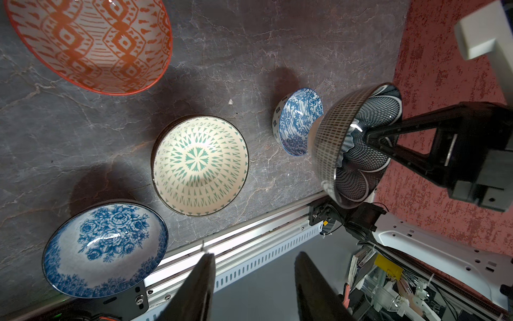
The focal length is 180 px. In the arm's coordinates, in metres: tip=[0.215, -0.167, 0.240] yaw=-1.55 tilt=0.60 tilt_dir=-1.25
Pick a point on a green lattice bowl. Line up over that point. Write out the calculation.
Green lattice bowl: pixel (200, 161)
Spot straight below the gripper: (178, 163)
Error right in the image ≈ 0.029 m
Error up in the image ≈ -0.003 m
Image right, in the arm's axes = (cos(yaw), sin(yaw)) = (cos(-1.55), sin(-1.55)) = (0.021, -1.000)
Image up, in the arm's axes = (-sin(yaw), cos(yaw)) = (1.000, 0.021)
Move = error right × image right + error up × image up = 0.029 × (0.021, -1.000) + (-0.003) × (1.000, 0.021) = (-0.002, -0.029) m
Target = tip + move = (0.215, -0.167) + (-0.002, -0.029) = (0.213, -0.196) m
Length of the move = √((-0.002)² + (-0.029)²) = 0.029 m
Lined up before the move (within 0.02 m)? 0.029 ≥ 0.02, so no
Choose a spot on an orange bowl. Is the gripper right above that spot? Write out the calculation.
Orange bowl: pixel (104, 42)
Spot straight below the gripper: (178, 163)
Error right in the image ≈ -0.055 m
Error up in the image ≈ 0.134 m
Image right, in the arm's axes = (cos(yaw), sin(yaw)) = (cos(-1.55), sin(-1.55)) = (0.021, -1.000)
Image up, in the arm's axes = (-sin(yaw), cos(yaw)) = (1.000, 0.021)
Move = error right × image right + error up × image up = -0.055 × (0.021, -1.000) + 0.134 × (1.000, 0.021) = (0.133, 0.058) m
Target = tip + move = (0.215, -0.167) + (0.133, 0.058) = (0.348, -0.109) m
Length of the move = √(0.133² + 0.058²) = 0.145 m
Lined up (within 0.02 m)? 0.145 ≥ 0.02, so no
